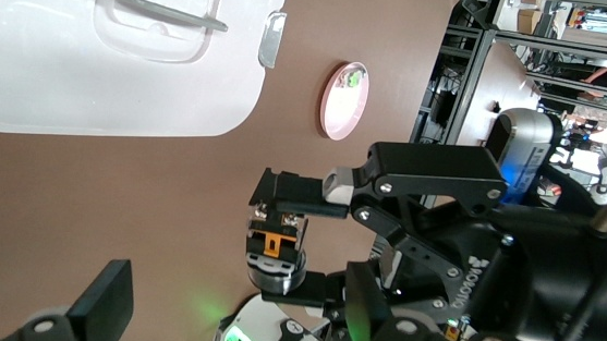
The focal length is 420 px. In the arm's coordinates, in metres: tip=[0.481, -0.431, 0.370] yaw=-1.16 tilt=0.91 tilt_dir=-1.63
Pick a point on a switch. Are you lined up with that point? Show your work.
Switch: at (278, 247)
Spot straight below the gripper: (12, 131)
Offset right in the image: about 0.045 m
Offset up in the image: about -0.020 m
Image right, in the arm's axes = (cos(yaw), sin(yaw)) = (cos(-1.16), sin(-1.16)) = (0.399, -0.917)
Image up, in the arm's axes = (-sin(yaw), cos(yaw)) = (0.917, 0.399)
Move = offset right * image right + offset up * image up = 0.045 * (0.399, -0.917) + (-0.020) * (0.917, 0.399) = (0.000, -0.049) m
Goal = tip + move = (0.481, -0.431) + (0.000, -0.049) = (0.481, -0.480) m
Distance to move = sqrt(0.000^2 + (-0.049)^2) = 0.049 m
Lined up (within 0.02 m)? 0.049 >= 0.02, so no
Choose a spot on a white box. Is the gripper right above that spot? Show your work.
White box: at (45, 48)
Spot straight below the gripper: (12, 131)
Offset right in the image: about 0.035 m
Offset up in the image: about 0.052 m
Image right, in the arm's axes = (cos(yaw), sin(yaw)) = (cos(-1.16), sin(-1.16)) = (0.399, -0.917)
Image up, in the arm's axes = (-sin(yaw), cos(yaw)) = (0.917, 0.399)
Move = offset right * image right + offset up * image up = 0.035 * (0.399, -0.917) + 0.052 * (0.917, 0.399) = (0.062, -0.011) m
Goal = tip + move = (0.481, -0.431) + (0.062, -0.011) = (0.543, -0.442) m
Distance to move = sqrt(0.062^2 + (-0.011)^2) = 0.063 m
Lined up (within 0.02 m)? 0.063 >= 0.02, so no
